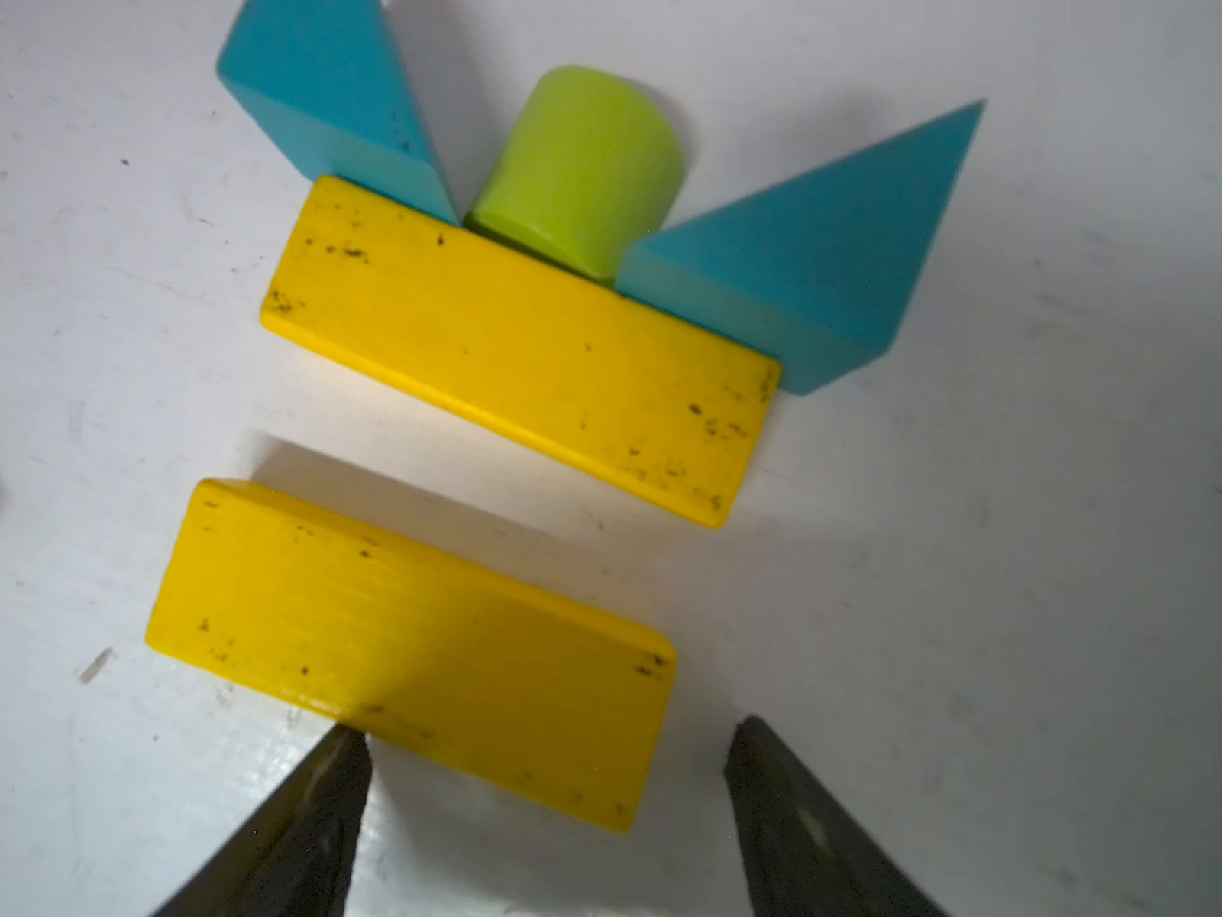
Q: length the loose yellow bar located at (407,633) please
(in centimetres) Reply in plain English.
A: Lengthwise, the loose yellow bar located at (407,633) comes in at around 8.9cm.
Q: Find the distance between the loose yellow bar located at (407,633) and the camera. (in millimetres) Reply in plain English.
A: The loose yellow bar located at (407,633) has a depth from the camera of 89mm.
